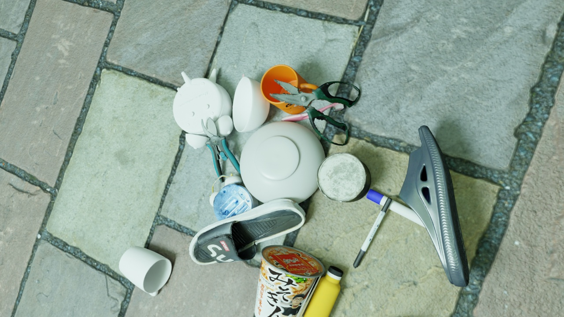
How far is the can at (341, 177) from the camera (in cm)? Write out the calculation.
Edges: (317, 177), (370, 177)
Actual size across the view ≈ 10.1 cm
Size in the image = 370 - 317 = 53 px
Focal length ≈ 400 px
Distance = focal length · actual size / size in the image = 400 · 10.1 / 53 = 76.2 cm
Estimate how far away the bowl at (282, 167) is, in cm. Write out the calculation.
Edges: (240, 157), (325, 156)
Actual size across the view ≈ 16.9 cm
Size in the image = √((325 - 240)² + (157 - 156)²) = 85 px
Distance = focal length · actual size / size in the image = 400 · 16.9 / 85 = 79.5 cm
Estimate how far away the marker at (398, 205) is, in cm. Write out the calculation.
Edges: (366, 194), (422, 222)
Actual size across the view ≈ 11.5 cm
Size in the image = √((422 - 366)² + (222 - 194)²) = 63 px
Distance = focal length · actual size / size in the image = 400 · 11.5 / 63 = 73.0 cm
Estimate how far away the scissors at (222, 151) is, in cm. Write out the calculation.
Edges: (201, 119), (222, 175)
Actual size across the view ≈ 12.7 cm
Size in the image = √((222 - 201)² + (175 - 119)²) = 60 px
Distance = focal length · actual size / size in the image = 400 · 12.7 / 60 = 84.7 cm
